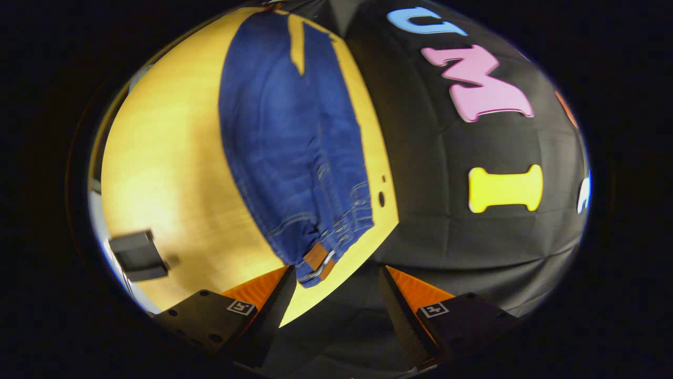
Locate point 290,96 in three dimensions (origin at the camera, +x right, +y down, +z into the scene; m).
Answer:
(-0.085, -0.198, 0.247)

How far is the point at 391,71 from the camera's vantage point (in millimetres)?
460

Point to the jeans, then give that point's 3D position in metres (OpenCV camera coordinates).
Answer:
(288, 137), at (-0.078, -0.103, 0.248)

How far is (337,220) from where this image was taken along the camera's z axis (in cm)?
32.7

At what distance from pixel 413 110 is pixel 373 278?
2.563ft

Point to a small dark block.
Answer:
[138, 256]

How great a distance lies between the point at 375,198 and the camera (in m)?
0.500

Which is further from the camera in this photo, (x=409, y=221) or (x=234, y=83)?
(x=409, y=221)

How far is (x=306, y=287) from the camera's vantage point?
247 mm

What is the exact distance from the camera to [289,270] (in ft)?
0.416

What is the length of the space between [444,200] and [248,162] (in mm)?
610

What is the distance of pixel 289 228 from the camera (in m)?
0.238

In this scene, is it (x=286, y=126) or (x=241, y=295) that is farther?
(x=286, y=126)

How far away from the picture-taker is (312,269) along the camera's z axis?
0.847ft

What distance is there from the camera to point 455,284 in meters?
0.485

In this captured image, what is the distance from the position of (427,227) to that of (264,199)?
615 mm

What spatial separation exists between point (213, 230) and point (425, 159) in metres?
0.621

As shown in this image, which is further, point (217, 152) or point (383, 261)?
point (383, 261)

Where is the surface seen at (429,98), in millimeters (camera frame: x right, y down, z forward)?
(323, -376, 435)
